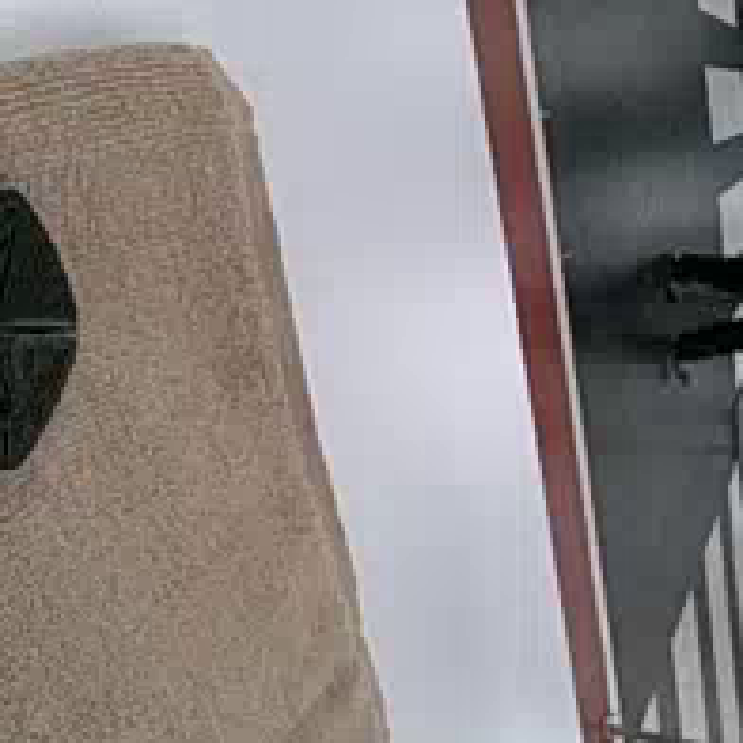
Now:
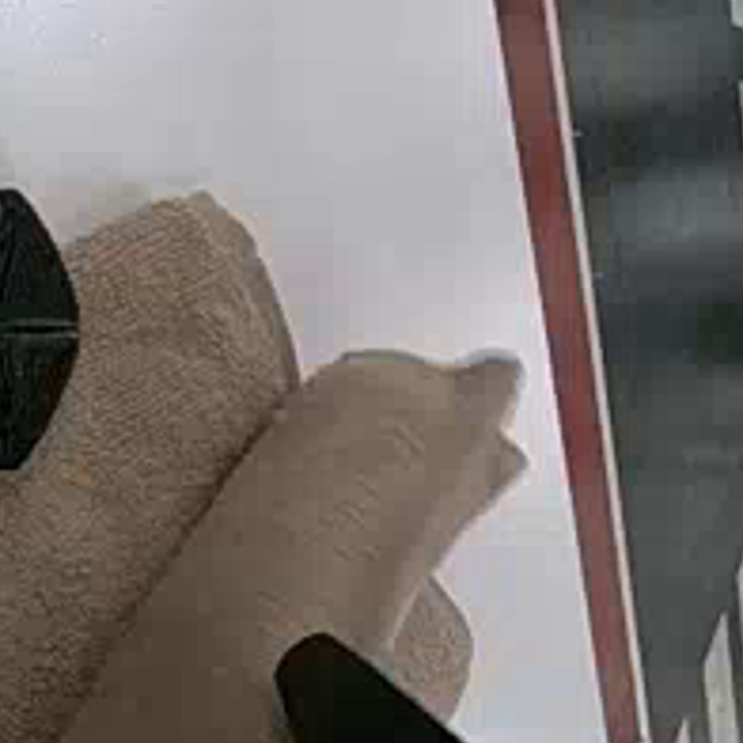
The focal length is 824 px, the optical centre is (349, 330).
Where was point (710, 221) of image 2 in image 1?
[677, 206]
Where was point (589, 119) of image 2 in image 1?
[558, 102]
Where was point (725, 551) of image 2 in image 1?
[693, 531]
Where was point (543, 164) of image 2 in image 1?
[512, 145]
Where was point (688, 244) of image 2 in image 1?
[655, 227]
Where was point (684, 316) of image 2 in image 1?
[651, 298]
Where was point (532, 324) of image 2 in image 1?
[494, 265]
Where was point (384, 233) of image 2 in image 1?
[342, 158]
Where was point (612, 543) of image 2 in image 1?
[581, 522]
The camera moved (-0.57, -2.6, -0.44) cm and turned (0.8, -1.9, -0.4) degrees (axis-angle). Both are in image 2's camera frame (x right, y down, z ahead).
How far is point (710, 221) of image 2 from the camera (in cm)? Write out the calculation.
Same point in image 1: (677, 206)
Lens distortion: small
Corrected for the turn = (677, 206) rotated by (-0.8, 1.9, 0.4) degrees = (709, 219)
Disparity in y = 219 - 221 = -2 px, too small to triangulate
Depth by eye ≈ 486.9 cm
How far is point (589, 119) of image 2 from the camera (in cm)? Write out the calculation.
Same point in image 1: (558, 102)
Lens distortion: small
Corrected for the turn = (558, 102) rotated by (-0.8, 1.9, 0.4) degrees = (588, 114)
Disparity in y = 114 - 119 = -5 px, too small to triangulate
Depth by eye ≈ 311.9 cm
